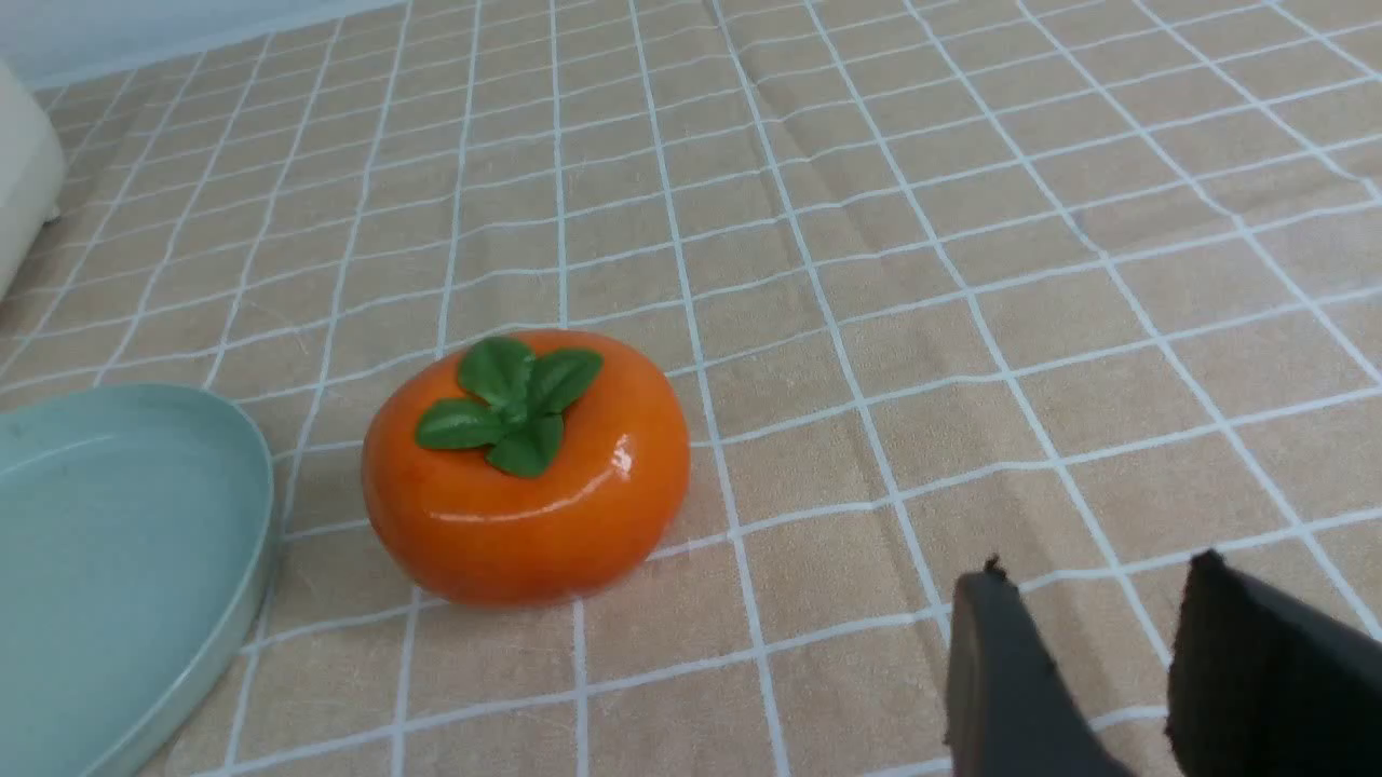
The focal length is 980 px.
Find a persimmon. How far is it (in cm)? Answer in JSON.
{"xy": [525, 462], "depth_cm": 24.8}
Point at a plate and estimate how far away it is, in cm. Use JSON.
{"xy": [136, 467], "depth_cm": 35.5}
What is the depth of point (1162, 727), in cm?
22.3
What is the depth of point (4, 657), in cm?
30.1
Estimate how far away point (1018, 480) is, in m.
0.281
